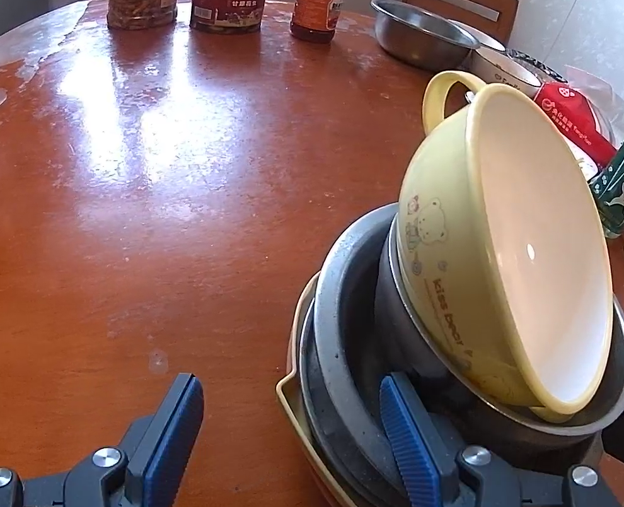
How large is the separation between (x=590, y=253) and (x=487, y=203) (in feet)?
0.258

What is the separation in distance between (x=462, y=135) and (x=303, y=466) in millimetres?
150

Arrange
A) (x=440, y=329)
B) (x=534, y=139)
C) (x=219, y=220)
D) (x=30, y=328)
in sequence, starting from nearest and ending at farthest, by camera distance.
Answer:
(x=440, y=329) < (x=534, y=139) < (x=30, y=328) < (x=219, y=220)

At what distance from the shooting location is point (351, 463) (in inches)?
4.47

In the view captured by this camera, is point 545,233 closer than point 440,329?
No

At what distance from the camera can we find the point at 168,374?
0.170 m

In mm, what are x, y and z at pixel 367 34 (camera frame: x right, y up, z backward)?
(90, 351, -544)

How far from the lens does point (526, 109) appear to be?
0.393 feet

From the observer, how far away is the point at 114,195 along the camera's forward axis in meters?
0.230

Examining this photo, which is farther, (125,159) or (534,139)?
(125,159)

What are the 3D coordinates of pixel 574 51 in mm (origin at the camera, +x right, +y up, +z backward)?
(765, 602, -821)

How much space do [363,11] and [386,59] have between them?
3.115 ft

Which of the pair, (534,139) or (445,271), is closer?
(445,271)

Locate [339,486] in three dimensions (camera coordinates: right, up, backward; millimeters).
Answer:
(10, -79, -115)

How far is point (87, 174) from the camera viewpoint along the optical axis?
0.774ft

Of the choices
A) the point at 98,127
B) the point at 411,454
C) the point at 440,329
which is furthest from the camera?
the point at 98,127

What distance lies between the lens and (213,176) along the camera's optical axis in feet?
0.854

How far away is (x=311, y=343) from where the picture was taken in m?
0.135

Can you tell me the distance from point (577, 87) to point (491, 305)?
0.516 m

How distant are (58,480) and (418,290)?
10.9 centimetres

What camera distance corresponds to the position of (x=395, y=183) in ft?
0.992

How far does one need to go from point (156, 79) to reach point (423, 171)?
1.061 ft

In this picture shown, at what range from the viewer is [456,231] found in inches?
3.69
